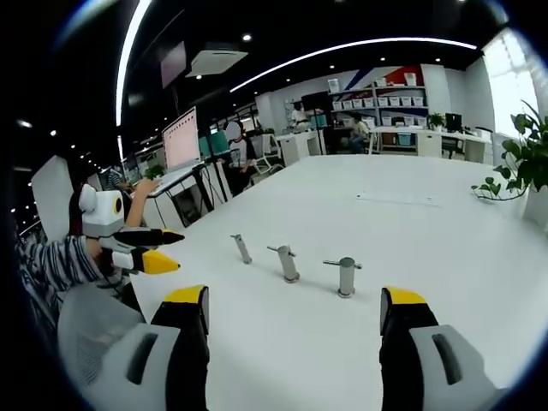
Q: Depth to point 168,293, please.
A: Roughly 0.288 meters from the viewpoint.
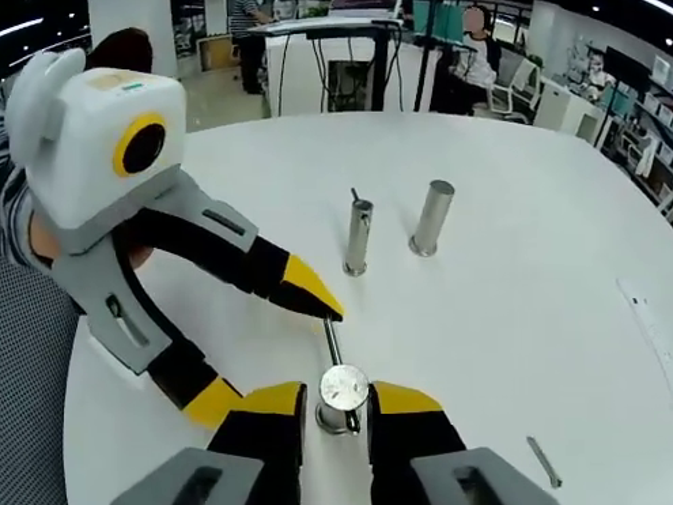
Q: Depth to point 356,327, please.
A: Roughly 0.190 meters from the viewpoint.
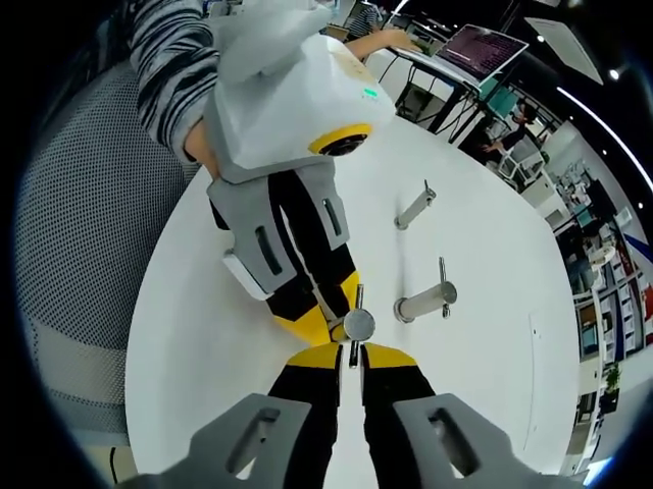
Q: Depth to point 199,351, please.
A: Roughly 0.127 meters from the viewpoint.
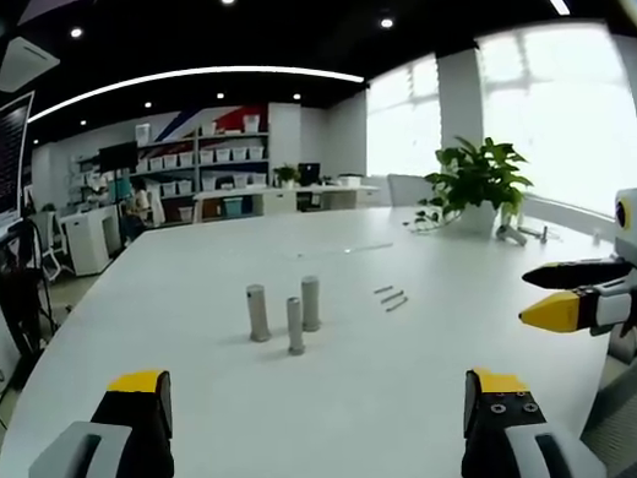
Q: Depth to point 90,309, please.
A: Roughly 0.302 meters from the viewpoint.
